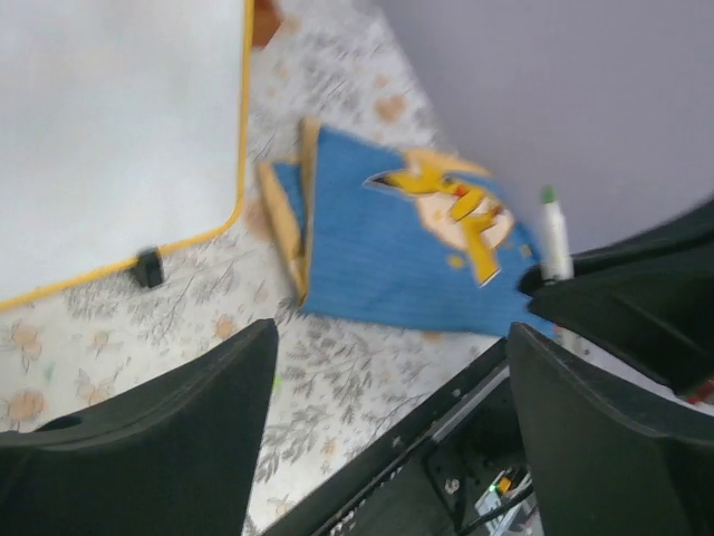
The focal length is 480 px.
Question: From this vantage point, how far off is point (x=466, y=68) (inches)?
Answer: 29.3 in

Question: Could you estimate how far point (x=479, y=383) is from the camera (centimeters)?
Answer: 56.1 cm

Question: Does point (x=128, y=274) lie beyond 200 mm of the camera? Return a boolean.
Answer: true

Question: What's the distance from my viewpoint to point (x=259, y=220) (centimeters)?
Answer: 46.3 cm

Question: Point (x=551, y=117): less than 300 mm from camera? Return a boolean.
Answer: false

